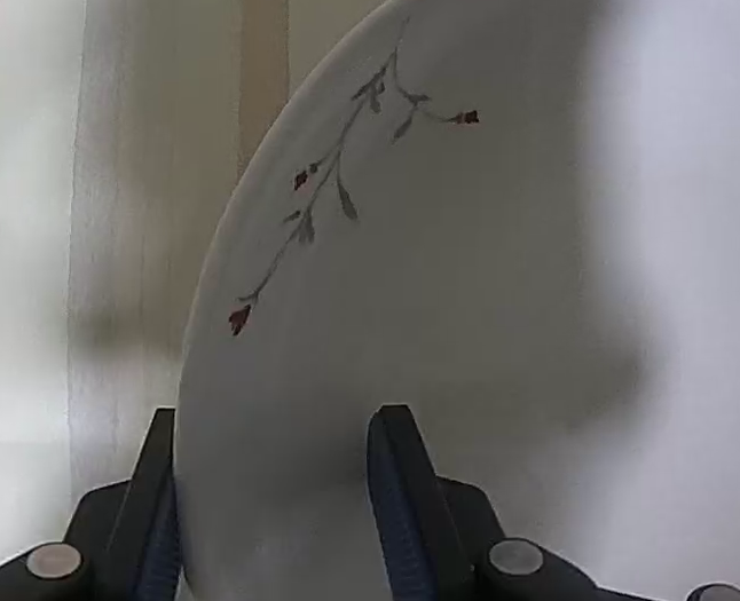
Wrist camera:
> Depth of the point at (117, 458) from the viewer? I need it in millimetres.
about 159 mm
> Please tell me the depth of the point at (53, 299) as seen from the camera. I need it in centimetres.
about 15.9 cm
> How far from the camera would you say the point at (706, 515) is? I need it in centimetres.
about 16.2 cm
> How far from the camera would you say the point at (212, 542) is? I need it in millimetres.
about 107 mm
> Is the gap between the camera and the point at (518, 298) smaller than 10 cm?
no
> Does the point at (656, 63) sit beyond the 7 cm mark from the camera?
yes
